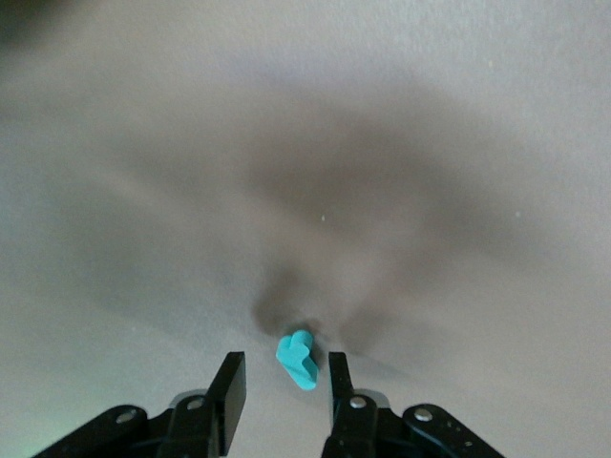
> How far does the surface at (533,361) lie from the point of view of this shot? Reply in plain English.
From the viewpoint of this photo, the surface at (533,361) is 0.147 metres away.
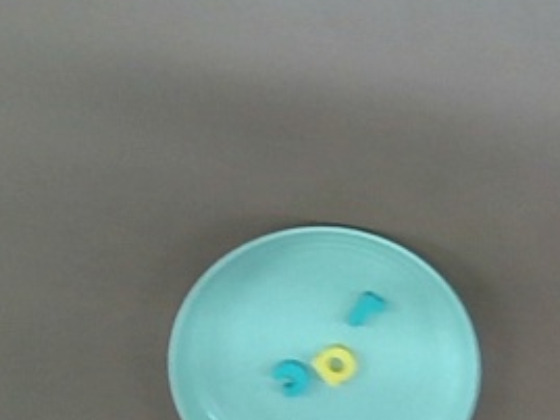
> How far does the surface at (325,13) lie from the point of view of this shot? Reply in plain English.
From the viewpoint of this photo, the surface at (325,13) is 0.485 metres away.
